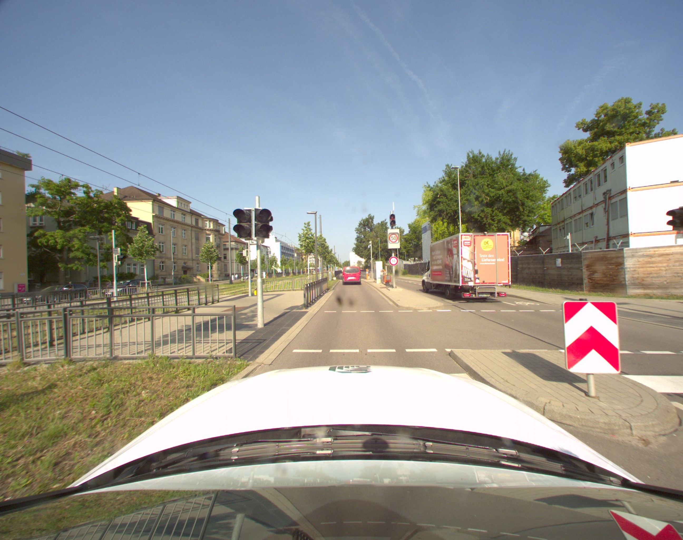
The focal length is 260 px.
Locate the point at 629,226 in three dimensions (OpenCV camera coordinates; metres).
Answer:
(17.76, -2.62, 16.03)

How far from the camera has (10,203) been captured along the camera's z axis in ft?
89.4

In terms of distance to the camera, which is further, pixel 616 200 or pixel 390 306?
pixel 616 200

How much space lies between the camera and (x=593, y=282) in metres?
12.3

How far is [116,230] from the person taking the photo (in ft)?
112

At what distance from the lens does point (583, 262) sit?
41.6 ft

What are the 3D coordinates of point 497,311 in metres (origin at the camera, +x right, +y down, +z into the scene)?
(5.37, 1.48, 9.05)

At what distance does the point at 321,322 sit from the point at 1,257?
3993 centimetres

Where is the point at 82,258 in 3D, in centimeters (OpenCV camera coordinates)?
(-3453, -131, 3348)

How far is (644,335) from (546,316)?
92.1 inches

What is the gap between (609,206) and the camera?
18120 mm

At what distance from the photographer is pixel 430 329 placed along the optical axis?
6.28 metres

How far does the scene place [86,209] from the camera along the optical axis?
107 ft

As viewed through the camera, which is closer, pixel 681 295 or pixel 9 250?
pixel 681 295

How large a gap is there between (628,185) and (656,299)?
10.9 metres

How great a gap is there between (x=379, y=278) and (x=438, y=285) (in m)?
10.7

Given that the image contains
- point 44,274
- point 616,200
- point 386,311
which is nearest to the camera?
point 386,311

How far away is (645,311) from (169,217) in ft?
218

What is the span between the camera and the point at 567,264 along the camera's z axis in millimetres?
13609

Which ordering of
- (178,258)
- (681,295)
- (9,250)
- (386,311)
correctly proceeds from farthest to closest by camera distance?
(178,258), (9,250), (681,295), (386,311)

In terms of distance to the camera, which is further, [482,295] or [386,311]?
[482,295]

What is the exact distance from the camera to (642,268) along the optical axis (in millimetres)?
10925

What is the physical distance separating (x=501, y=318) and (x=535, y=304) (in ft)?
13.0
